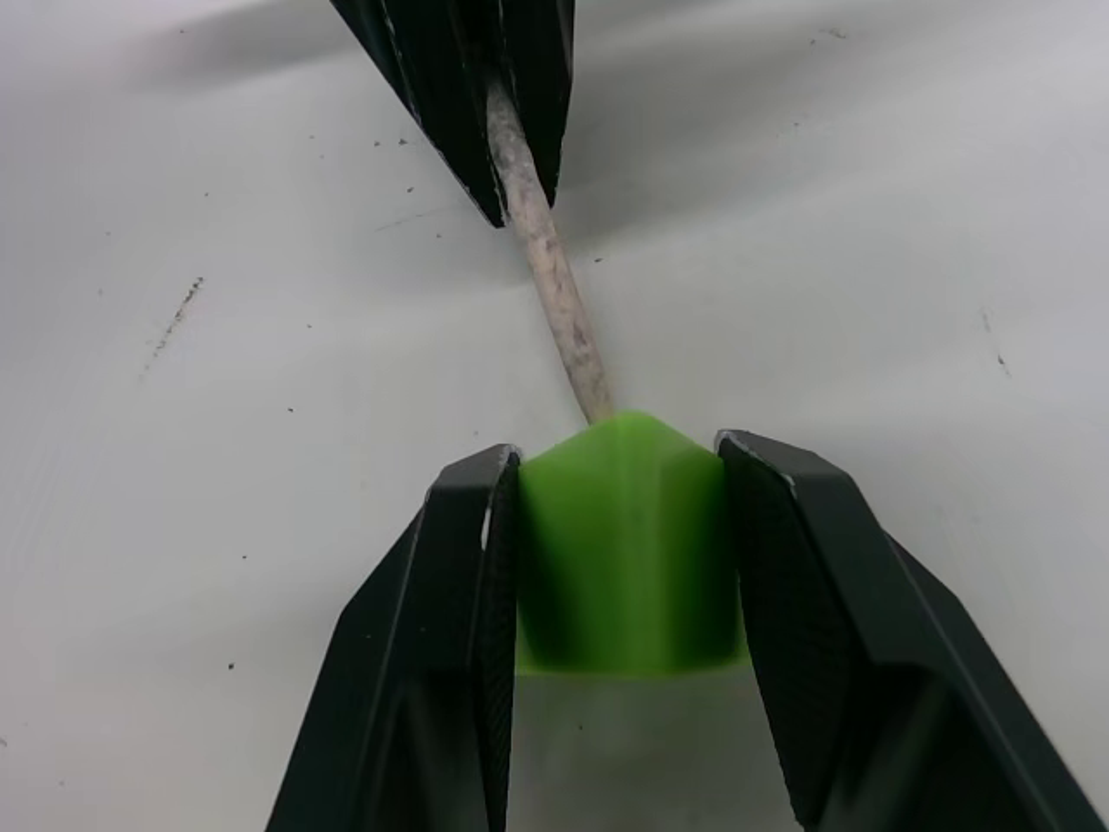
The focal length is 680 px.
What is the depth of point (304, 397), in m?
0.11
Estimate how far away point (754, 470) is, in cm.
8.1
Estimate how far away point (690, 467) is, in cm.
8.6
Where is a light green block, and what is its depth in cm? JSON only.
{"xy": [624, 546], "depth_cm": 7.9}
